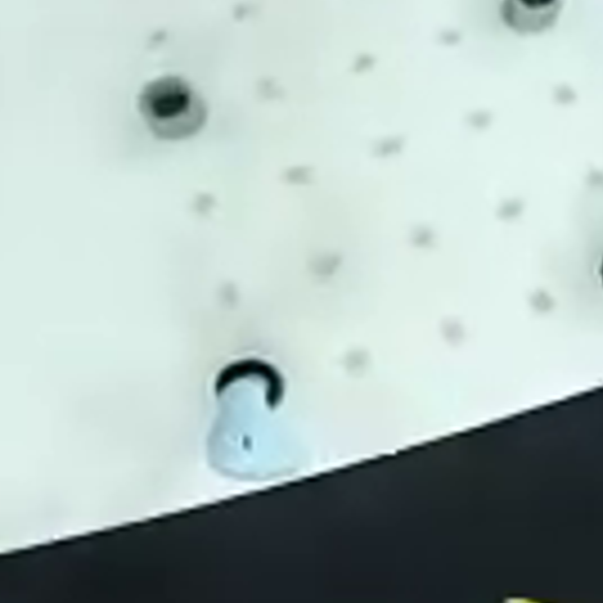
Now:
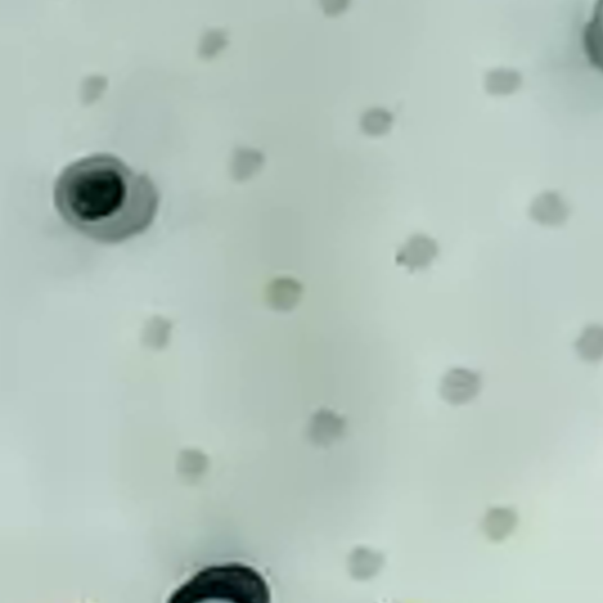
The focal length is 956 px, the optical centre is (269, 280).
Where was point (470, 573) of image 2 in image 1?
[431, 368]
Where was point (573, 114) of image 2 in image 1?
[496, 58]
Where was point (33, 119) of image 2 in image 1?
[111, 59]
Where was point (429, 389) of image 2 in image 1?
[398, 241]
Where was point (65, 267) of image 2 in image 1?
[135, 159]
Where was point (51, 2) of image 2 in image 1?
out of view
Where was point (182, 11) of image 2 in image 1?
out of view
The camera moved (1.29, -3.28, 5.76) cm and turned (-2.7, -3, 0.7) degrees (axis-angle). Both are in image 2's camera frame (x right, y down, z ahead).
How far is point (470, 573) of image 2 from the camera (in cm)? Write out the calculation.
In image 1: (431, 368)
Lens distortion: too large to triangulate
Depth by eye: about 12.7 cm
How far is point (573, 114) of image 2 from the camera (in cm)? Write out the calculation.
In image 1: (496, 58)
Lens distortion: too large to triangulate
Depth by eye: about 13.2 cm
